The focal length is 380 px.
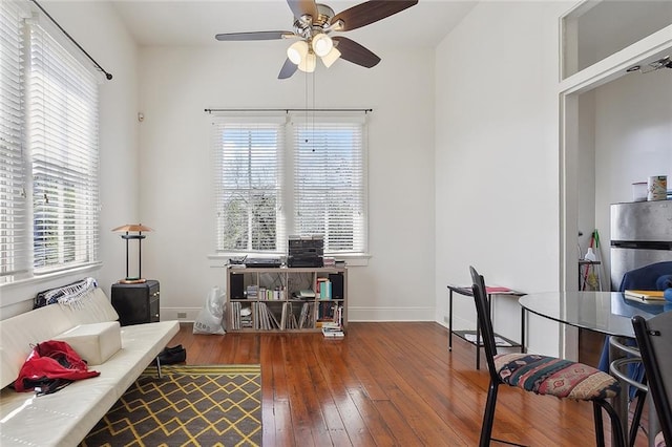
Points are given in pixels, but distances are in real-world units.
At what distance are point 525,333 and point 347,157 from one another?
2.78 m

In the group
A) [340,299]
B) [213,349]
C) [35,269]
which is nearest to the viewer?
[35,269]

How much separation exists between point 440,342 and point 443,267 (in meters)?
1.04

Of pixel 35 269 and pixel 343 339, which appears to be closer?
pixel 35 269

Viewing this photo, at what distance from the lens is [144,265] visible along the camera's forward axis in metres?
4.65

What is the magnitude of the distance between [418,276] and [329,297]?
1256 mm

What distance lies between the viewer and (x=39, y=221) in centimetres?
272

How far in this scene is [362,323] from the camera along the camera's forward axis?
473 centimetres

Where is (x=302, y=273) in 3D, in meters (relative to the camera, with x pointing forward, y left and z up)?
(4.61, 0.40, -0.60)

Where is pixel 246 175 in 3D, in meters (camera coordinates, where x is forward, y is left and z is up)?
(4.73, 1.11, 0.59)

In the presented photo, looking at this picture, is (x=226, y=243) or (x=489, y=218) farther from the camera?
(x=226, y=243)

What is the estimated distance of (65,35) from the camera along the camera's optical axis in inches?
117

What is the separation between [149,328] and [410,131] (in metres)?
3.64

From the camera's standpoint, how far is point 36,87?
267cm

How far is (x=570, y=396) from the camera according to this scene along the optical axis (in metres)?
1.46

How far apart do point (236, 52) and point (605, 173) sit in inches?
187

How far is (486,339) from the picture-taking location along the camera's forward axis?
5.66ft

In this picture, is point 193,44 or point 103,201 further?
point 193,44

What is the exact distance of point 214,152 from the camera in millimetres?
4723

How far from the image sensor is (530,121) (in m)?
3.16

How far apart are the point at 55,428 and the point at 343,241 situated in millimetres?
3542

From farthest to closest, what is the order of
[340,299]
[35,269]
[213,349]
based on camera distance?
1. [340,299]
2. [213,349]
3. [35,269]

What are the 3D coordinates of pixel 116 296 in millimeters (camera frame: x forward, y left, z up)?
(3396, 1947, -646)
